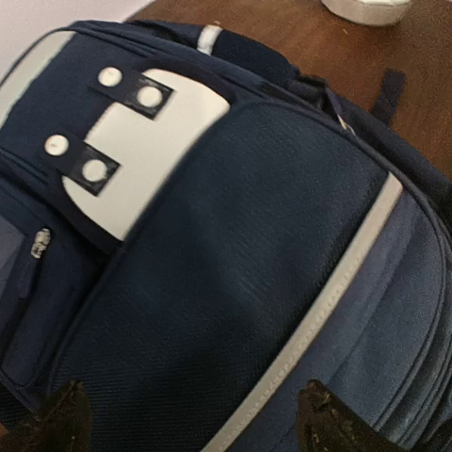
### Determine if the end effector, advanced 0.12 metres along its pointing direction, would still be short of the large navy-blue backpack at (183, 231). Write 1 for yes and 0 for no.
0

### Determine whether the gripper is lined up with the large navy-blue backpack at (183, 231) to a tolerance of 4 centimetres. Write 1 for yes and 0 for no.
1

